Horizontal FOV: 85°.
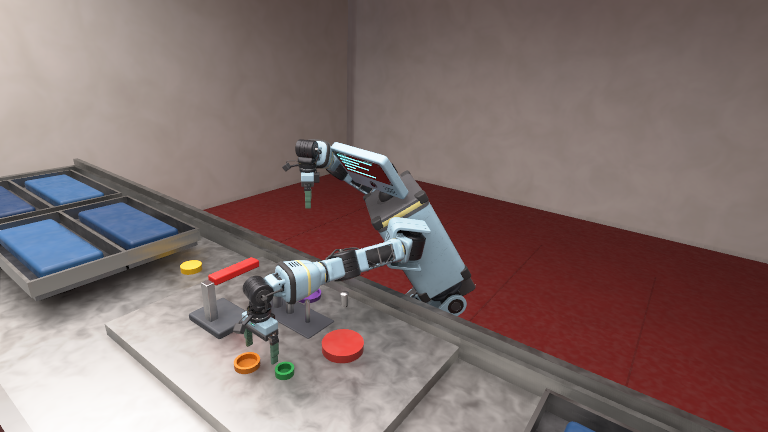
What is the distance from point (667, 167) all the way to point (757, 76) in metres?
1.034

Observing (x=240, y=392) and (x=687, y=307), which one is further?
(x=687, y=307)

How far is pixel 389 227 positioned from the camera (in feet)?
5.333

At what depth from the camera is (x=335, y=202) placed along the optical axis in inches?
204.83

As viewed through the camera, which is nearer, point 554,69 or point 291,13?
point 554,69

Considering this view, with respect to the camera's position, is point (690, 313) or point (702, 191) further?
point (702, 191)

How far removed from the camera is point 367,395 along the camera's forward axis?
118.5 centimetres

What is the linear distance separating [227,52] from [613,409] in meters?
4.710

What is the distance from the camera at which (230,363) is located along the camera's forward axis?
1.281 m

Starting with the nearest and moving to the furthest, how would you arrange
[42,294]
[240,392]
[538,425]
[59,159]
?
1. [538,425]
2. [240,392]
3. [42,294]
4. [59,159]

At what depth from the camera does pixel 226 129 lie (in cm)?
477.8

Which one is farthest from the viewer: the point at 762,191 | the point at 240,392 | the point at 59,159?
the point at 762,191

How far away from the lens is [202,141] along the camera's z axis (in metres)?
4.579

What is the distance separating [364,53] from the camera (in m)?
6.191

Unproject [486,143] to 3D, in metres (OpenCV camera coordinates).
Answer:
(1.321, -0.935, 5.457)

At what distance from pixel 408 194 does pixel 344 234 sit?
104.34 inches

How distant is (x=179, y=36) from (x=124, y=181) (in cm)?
214.9

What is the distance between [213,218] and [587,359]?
2.389m

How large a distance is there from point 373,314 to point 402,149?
193.05 inches

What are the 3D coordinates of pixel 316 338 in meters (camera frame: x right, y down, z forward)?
(-0.224, 0.407, 1.408)

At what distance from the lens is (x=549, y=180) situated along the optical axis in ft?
16.771

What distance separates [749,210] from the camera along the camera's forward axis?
13.350 ft

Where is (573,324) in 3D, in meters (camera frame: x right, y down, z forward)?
(1.354, 0.775, 3.024)
